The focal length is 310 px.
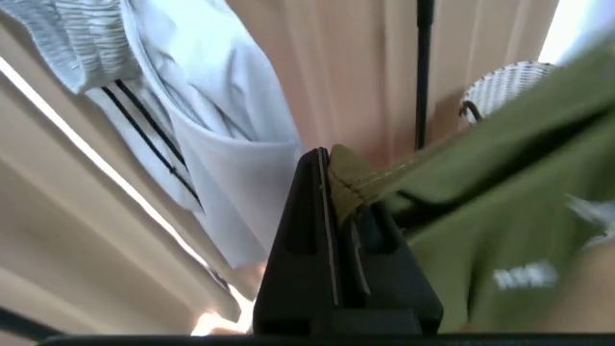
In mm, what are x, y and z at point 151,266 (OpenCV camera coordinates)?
(-354, 218, 733)

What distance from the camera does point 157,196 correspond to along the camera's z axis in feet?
2.14

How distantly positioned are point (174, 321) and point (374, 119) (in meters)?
0.78

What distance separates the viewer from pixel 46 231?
1.811ft

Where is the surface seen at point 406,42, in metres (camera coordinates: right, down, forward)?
(0.251, -0.314, 0.747)

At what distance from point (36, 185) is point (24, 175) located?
0.02m

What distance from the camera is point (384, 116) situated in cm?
85.2

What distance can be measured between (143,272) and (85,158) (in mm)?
315

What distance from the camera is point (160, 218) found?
685 mm

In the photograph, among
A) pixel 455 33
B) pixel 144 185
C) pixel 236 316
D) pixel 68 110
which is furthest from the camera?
pixel 236 316

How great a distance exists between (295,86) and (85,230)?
50.3 centimetres

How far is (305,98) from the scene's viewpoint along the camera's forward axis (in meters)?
0.70

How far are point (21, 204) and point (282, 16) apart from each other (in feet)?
1.79

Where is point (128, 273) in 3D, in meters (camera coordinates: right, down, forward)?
(-0.388, 0.223, 0.696)

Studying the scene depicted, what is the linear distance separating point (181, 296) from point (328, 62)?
704 mm

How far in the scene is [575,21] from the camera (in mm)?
1010

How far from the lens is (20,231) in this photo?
1.733 feet

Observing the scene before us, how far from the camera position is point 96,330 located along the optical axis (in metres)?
0.73

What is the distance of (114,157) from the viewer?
56.8 centimetres

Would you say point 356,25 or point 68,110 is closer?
point 68,110

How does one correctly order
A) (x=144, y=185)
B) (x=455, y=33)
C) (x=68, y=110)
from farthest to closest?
(x=455, y=33) → (x=144, y=185) → (x=68, y=110)

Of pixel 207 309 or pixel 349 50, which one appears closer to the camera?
pixel 349 50

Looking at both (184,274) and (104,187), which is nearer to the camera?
(104,187)
